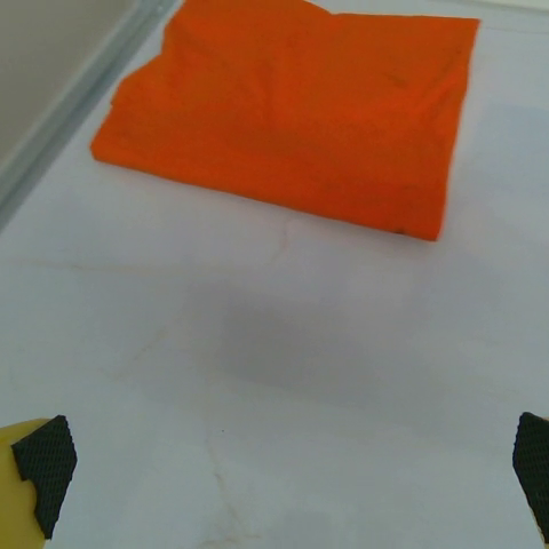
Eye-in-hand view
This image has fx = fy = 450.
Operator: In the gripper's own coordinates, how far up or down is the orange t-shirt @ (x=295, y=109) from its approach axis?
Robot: Up by 0.039 metres
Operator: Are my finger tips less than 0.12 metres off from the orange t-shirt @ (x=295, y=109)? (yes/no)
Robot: No
